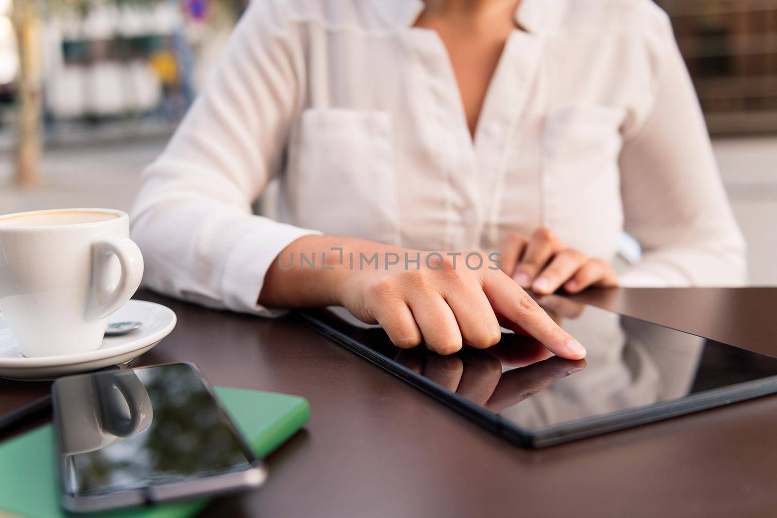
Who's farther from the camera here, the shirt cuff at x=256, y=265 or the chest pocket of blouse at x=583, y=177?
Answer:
the chest pocket of blouse
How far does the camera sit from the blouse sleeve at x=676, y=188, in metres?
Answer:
0.873m
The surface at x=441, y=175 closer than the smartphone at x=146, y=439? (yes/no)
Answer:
no
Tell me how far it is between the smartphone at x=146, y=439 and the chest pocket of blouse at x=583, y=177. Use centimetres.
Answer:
54.9cm
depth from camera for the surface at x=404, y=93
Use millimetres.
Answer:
838mm
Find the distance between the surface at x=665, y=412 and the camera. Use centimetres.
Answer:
43.6cm
